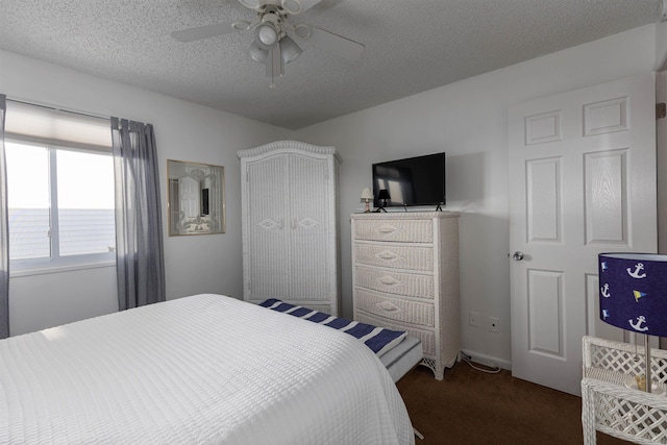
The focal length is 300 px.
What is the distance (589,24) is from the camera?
1890 millimetres

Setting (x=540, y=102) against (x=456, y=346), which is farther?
(x=456, y=346)

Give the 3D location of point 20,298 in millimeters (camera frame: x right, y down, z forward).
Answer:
(-2252, 547, 2152)

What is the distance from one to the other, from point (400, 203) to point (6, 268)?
2.99m

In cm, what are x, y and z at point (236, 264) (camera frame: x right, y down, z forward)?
(-114, 49, 349)

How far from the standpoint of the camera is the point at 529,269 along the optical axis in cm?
223

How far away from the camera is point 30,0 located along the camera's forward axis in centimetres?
161

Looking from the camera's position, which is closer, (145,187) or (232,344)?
(232,344)

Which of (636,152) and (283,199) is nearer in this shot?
(636,152)

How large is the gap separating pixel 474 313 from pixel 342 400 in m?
2.04

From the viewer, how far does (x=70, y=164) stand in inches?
95.5

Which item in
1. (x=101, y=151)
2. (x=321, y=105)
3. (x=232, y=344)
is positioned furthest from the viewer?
(x=321, y=105)

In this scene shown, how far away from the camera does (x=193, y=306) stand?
173cm

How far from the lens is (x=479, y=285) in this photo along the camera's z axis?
8.50ft

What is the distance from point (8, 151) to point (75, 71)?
0.79 metres

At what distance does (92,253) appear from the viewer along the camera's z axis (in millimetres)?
2520

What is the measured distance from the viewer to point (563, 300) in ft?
6.88

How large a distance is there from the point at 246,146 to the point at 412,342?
288 centimetres

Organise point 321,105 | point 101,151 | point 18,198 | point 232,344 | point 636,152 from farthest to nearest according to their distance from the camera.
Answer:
point 321,105
point 101,151
point 18,198
point 636,152
point 232,344

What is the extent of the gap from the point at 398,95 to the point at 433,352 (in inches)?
92.6

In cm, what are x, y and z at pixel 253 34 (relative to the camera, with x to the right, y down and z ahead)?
(-52, -122, 195)

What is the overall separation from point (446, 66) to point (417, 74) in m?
0.24

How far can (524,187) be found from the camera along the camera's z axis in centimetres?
225
